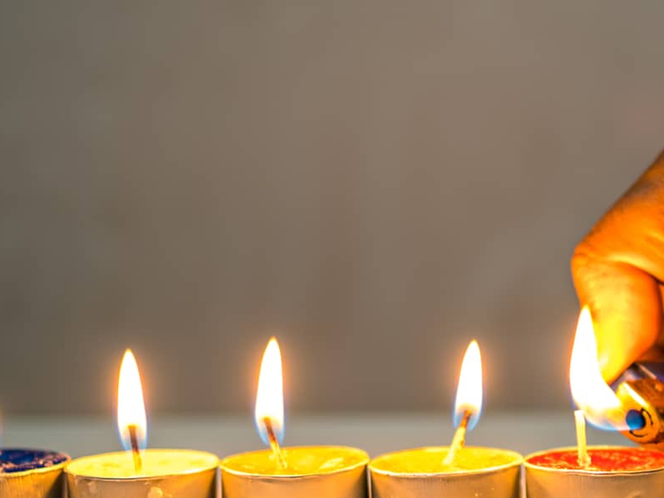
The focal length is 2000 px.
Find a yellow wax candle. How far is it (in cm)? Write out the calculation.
Pixel: (147, 468)
Endpoints: (64, 468), (220, 461)
Size in the image = sqrt((220 - 64)^2 + (468 - 461)^2) = 156 px
True size: about 3.9 cm
Distance = focal length * true size / size in the image = 2000 * 3.9 / 156 = 50.0 cm
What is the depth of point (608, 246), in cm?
57.3
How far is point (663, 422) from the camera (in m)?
0.524
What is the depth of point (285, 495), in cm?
46.9
